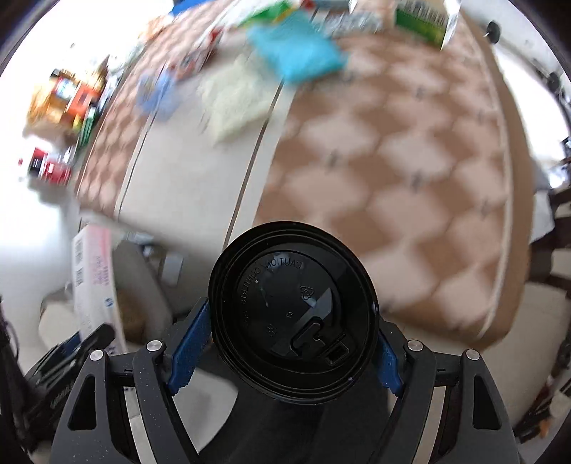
Query: What distance is the table at 410,178 from the camera at?
Result: 7.0 inches, roughly.
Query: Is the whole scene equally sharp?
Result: No, the middle foreground is fairly sharp while the background is blurred.
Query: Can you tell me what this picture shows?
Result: A black gripper holds up a round black object with a ridged rim, while a table with a checked surface and scattered small items appears blurred behind it.
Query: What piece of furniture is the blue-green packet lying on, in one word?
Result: Table
Query: Length of the straight line joining point 396,185 and the table at 410,178?
Result: My estimate is 0.7 inches.
Query: does the camera sit more than 2 inches from the black lid at 293,332
True or false?
Result: True
Query: closest to cam between the pale packet at 235,96 and the blue-green wrapper at 296,53?
Result: The blue-green wrapper is closest.
